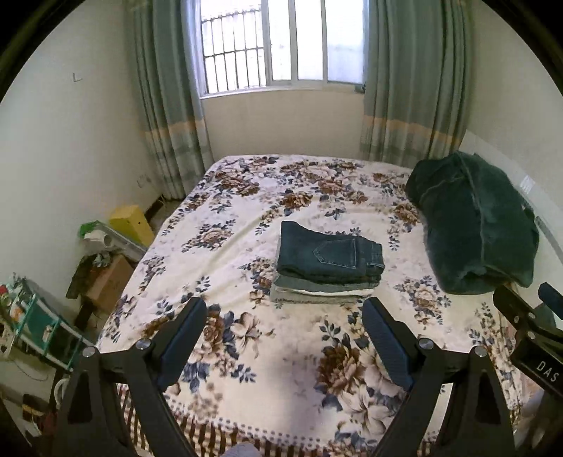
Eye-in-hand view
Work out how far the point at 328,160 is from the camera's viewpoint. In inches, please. Maybe 51.5in.
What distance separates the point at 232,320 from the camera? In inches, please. Its depth is about 23.5in.
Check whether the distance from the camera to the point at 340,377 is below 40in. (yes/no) yes
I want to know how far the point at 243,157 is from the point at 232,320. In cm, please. I get 116.7cm.
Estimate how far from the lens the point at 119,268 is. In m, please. Roughly 1.112m.
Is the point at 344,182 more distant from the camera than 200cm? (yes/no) no
